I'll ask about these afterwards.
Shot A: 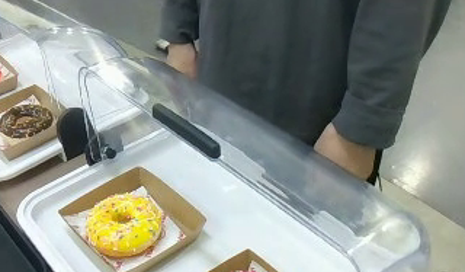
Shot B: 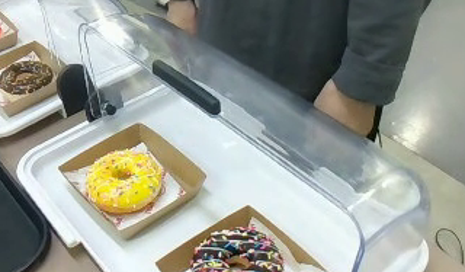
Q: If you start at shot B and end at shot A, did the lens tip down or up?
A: Up.
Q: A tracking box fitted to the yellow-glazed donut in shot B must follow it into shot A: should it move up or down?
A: Down.
